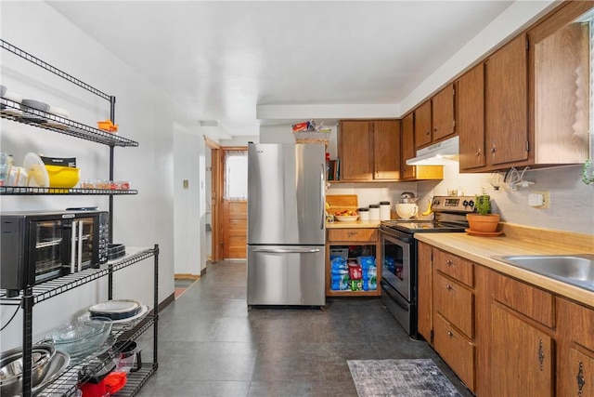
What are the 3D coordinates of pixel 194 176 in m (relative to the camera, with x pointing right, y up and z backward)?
(-1.49, 0.32, -4.24)

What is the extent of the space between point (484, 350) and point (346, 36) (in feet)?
6.79

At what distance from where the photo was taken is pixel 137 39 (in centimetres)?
206

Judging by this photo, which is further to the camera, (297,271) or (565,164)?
(297,271)

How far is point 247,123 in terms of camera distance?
4.47 metres

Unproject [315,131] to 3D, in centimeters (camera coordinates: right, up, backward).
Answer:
(20, 75, -330)

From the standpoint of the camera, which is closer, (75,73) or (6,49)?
(6,49)

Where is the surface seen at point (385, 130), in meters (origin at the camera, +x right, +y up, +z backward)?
(1.07, 0.82, -3.52)

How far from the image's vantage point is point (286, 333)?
2.53 metres

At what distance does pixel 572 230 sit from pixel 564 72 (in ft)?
2.83

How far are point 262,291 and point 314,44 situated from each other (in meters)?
2.35

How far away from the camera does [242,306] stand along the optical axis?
316 cm

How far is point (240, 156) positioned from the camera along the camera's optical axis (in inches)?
214

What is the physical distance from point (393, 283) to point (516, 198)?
1.24 meters

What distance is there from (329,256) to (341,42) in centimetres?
211

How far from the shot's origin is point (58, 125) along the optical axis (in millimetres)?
1520

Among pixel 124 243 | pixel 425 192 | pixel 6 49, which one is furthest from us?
pixel 425 192

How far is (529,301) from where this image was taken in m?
1.19

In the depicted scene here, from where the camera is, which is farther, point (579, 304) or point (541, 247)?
point (541, 247)

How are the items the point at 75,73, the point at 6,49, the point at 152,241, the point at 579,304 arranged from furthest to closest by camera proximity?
the point at 152,241
the point at 75,73
the point at 6,49
the point at 579,304

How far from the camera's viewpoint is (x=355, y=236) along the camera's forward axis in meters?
3.20

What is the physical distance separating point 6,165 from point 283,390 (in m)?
1.77

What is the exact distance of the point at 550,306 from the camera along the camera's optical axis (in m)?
1.10
